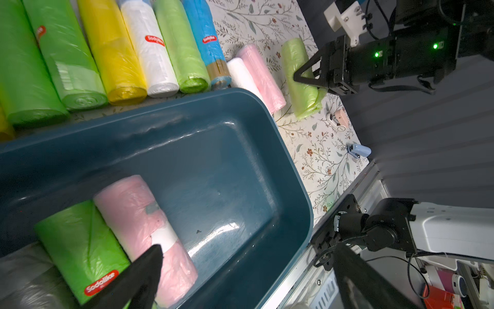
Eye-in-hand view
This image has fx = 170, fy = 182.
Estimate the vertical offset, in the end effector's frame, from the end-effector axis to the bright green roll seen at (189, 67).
You'd move 8.0 cm up.
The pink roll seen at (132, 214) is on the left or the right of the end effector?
From what I can see, left.
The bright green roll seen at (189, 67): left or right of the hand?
Left, as far as I can tell.
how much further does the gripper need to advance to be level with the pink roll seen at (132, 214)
6.8 cm from the fingertips.
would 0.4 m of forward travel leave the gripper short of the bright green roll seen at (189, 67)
No.
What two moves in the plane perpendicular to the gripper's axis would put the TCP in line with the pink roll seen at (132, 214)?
Move 11.5 cm left and 4.2 cm down.
